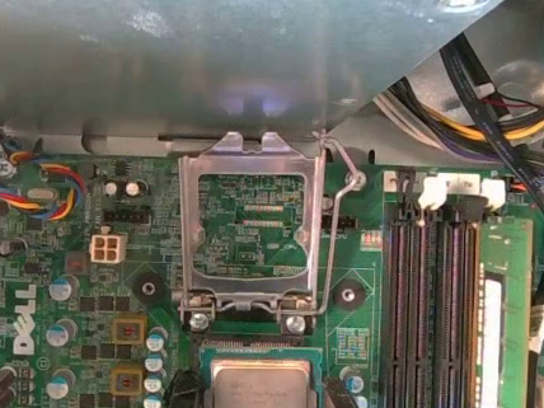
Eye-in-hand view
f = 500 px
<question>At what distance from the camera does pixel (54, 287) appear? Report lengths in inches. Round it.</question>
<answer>~7 inches.</answer>
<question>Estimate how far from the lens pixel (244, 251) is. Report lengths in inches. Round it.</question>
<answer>~8 inches.</answer>
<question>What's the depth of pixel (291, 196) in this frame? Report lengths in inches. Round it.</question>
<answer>~8 inches.</answer>
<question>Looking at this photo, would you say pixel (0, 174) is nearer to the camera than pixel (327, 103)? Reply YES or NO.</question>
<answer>NO.</answer>
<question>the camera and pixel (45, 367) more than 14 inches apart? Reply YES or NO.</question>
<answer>NO.</answer>
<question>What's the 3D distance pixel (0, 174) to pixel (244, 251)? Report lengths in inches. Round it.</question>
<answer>~4 inches.</answer>
